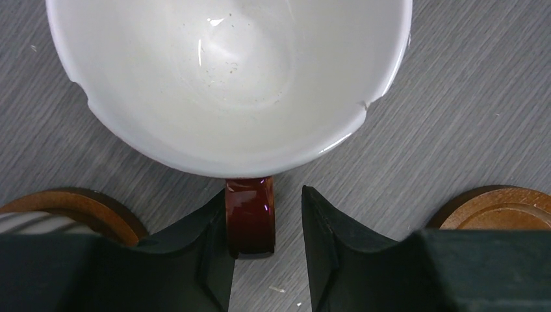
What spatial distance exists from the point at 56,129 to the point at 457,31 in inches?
10.19

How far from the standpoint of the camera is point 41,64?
0.170 metres

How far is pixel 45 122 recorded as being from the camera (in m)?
0.172

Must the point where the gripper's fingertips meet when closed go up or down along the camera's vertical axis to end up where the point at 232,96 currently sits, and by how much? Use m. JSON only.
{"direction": "up", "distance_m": 0.051}

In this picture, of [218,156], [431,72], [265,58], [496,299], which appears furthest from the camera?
[431,72]

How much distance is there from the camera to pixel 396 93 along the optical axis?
0.579ft

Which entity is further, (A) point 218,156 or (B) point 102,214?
(B) point 102,214

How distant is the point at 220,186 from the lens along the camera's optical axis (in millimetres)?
176

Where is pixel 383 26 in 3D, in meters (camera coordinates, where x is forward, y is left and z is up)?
(0.100, -0.039, 0.047)

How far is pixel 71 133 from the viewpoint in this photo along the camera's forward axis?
0.568 feet

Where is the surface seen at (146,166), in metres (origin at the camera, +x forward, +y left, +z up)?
(0.175, 0.081, -0.005)

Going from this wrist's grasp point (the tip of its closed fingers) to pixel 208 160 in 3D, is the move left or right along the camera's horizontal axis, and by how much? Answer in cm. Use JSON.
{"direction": "left", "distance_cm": 2.0}

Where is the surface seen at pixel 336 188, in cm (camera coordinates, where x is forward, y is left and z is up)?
(17.9, -3.9, -2.0)

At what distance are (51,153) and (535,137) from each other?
30.9 centimetres

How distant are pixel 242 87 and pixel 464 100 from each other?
0.141 m

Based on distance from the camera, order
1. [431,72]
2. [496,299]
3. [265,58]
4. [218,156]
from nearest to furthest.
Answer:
[496,299], [218,156], [265,58], [431,72]

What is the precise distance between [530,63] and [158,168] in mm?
245

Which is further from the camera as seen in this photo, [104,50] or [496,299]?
[104,50]

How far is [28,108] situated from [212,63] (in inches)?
4.77

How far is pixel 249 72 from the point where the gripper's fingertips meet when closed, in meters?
0.066

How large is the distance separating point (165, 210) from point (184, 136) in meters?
0.091

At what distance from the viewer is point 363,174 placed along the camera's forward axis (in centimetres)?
17.9

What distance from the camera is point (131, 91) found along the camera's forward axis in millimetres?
104

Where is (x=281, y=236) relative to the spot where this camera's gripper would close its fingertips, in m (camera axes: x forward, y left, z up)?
(0.031, -0.006, -0.033)

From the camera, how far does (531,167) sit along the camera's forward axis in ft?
0.595

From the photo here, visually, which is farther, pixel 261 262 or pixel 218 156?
pixel 261 262

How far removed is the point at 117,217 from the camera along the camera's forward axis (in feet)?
0.539
